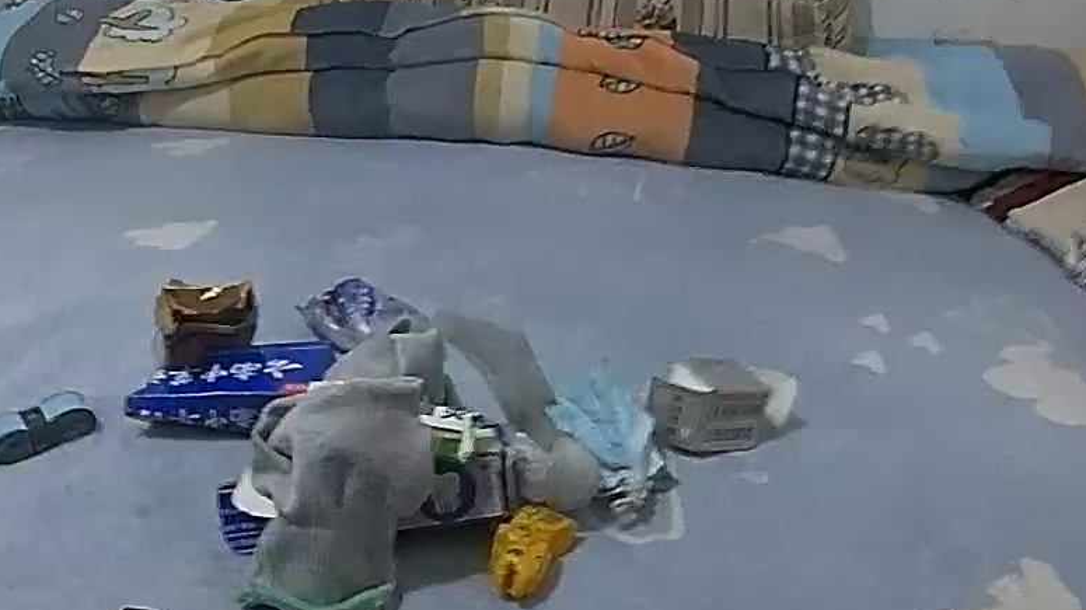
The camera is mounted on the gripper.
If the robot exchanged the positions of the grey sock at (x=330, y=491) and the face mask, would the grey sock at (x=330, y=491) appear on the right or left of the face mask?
right
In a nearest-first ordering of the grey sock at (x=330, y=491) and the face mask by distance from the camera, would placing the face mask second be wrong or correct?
correct
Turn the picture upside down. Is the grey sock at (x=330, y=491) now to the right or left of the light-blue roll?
left
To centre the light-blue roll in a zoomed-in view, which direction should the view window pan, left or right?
left
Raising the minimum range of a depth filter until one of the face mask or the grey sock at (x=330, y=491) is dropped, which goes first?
the grey sock
